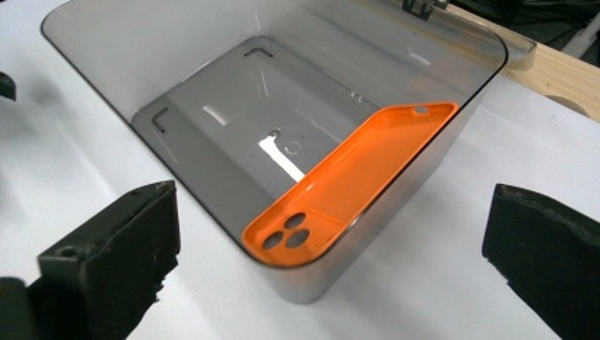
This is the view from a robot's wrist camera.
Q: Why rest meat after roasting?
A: Resting lets the juices settle back into the meat, so less is lost when you carve it.
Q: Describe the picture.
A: An orange phone case leans inside a clear grey plastic bin on a white surface, with two black gripper fingers at the sides.
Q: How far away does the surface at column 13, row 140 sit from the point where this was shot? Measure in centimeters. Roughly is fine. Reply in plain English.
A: By my estimate, the surface at column 13, row 140 is 28 centimeters from the camera.
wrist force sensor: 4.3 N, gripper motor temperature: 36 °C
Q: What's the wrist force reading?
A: 4.3 N
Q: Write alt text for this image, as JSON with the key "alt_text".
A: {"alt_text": "Orange phone case resting in a transparent grey plastic bin, seen between two black gripper fingers"}
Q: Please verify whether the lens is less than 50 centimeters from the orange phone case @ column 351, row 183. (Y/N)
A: Y
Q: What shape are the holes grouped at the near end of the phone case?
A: Round
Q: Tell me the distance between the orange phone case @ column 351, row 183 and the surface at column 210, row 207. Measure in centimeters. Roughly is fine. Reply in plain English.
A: The vector from the orange phone case @ column 351, row 183 to the surface at column 210, row 207 has a length of 10 centimeters.
